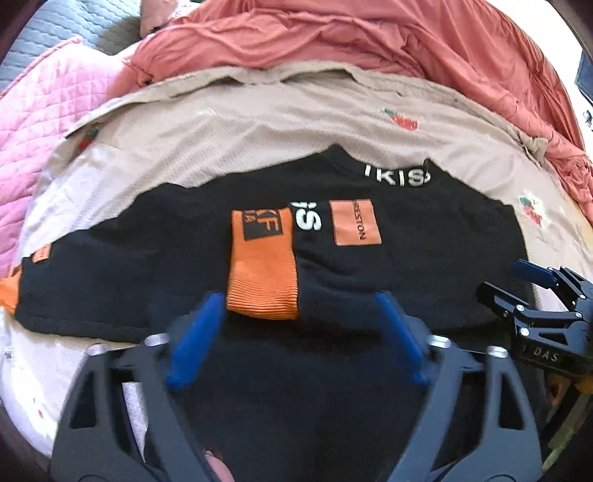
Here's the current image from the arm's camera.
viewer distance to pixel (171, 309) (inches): 5.5
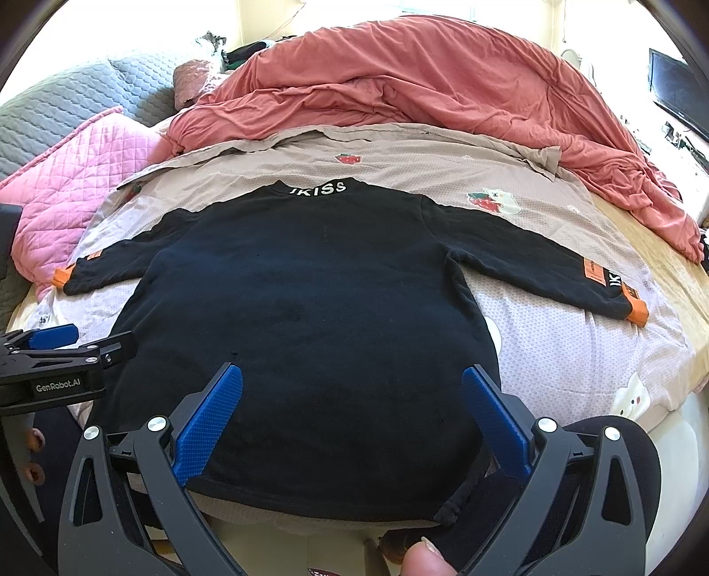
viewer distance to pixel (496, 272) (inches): 10.9
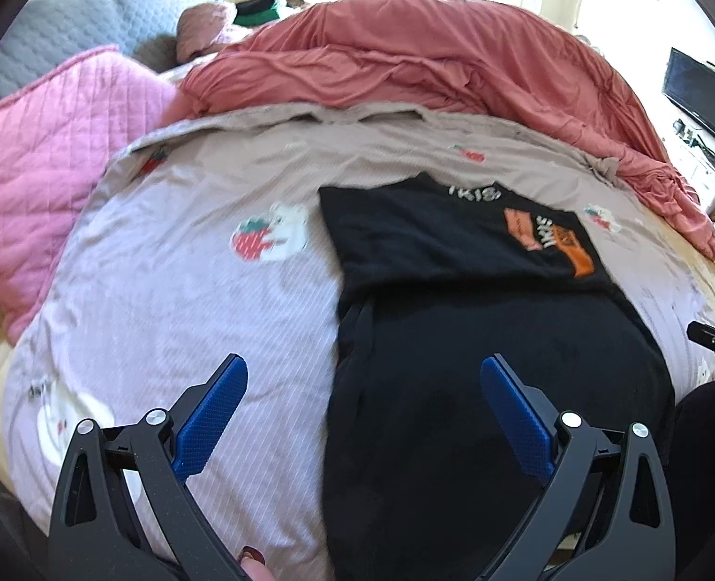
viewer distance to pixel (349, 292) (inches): 9.4
